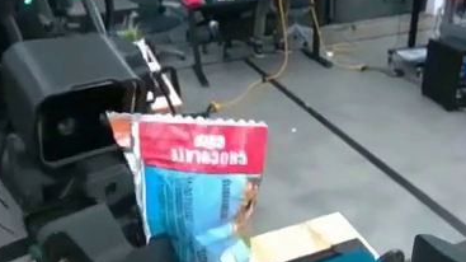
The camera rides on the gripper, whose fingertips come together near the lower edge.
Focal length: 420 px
To line the gripper up with the wrapper at (196, 157), it needs to move 2.8cm left.
